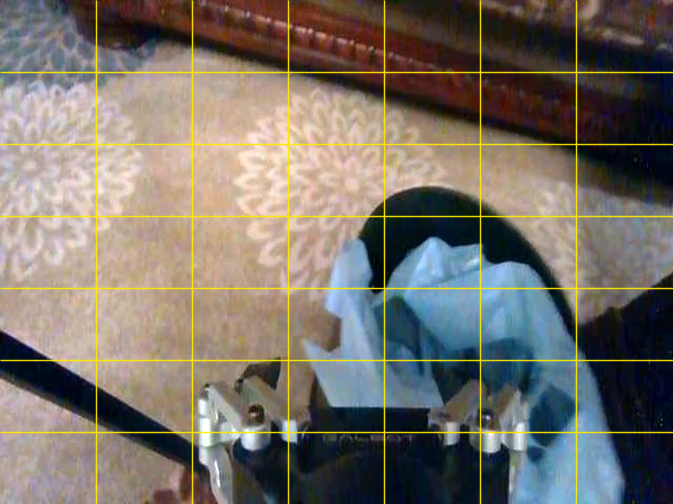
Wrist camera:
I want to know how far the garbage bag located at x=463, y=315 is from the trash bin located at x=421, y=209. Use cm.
9.6
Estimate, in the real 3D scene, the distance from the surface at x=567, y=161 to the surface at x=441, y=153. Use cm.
35.6
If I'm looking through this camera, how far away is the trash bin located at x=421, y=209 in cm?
37.9
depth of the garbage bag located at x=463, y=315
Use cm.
35.6
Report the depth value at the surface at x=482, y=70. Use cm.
69.3
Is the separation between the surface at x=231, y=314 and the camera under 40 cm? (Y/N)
N.
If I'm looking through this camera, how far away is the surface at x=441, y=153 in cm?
78.2
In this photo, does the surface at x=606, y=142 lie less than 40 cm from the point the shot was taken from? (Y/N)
N.
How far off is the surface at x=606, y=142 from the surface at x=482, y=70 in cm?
33.6
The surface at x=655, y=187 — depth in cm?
89.2
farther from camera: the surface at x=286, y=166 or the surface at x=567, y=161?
surface at x=567, y=161
